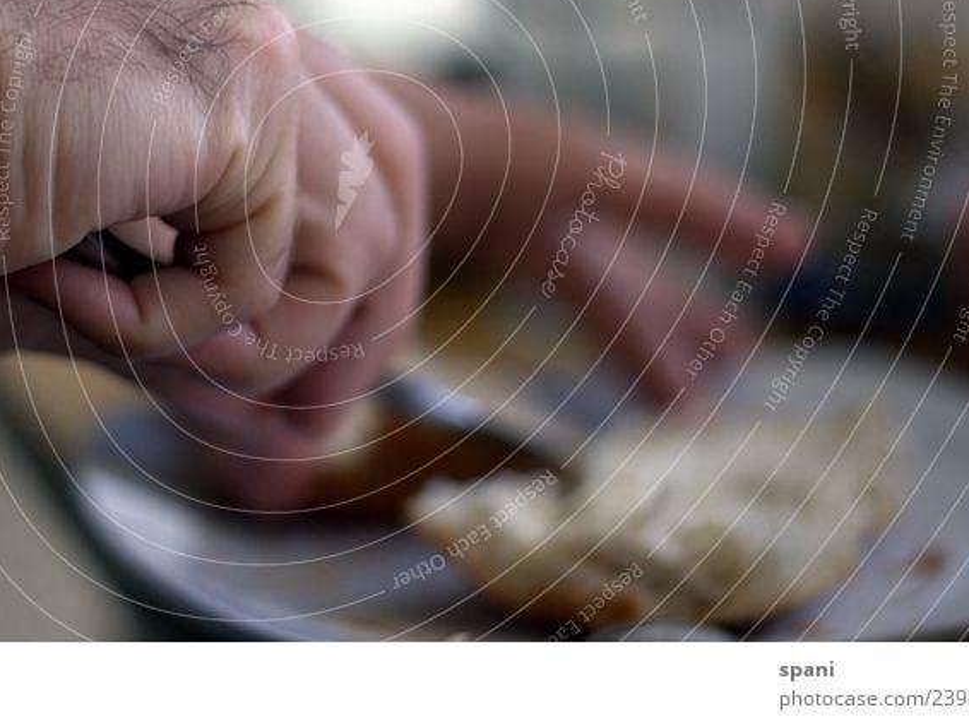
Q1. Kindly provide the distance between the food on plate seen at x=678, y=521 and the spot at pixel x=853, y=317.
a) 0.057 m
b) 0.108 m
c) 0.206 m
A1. a) 0.057 m

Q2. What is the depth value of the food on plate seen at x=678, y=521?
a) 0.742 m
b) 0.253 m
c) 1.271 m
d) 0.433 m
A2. d) 0.433 m

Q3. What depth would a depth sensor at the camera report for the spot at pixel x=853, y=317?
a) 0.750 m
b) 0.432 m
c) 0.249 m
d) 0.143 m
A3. b) 0.432 m

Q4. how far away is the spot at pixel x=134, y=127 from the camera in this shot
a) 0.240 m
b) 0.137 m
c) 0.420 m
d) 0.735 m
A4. c) 0.420 m

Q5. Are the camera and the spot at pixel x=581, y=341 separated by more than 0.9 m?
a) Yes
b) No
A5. b) No

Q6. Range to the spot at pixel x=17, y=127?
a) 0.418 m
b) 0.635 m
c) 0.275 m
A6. a) 0.418 m

